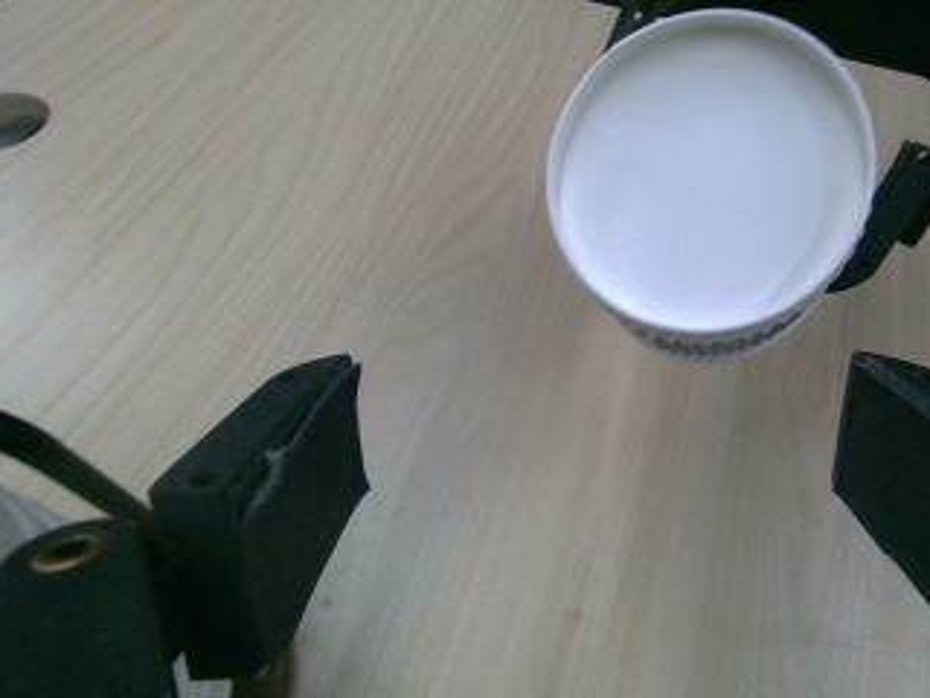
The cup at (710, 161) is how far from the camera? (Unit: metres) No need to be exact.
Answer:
Roughly 0.12 m
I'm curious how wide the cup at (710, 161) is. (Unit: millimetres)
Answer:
Roughly 58 mm
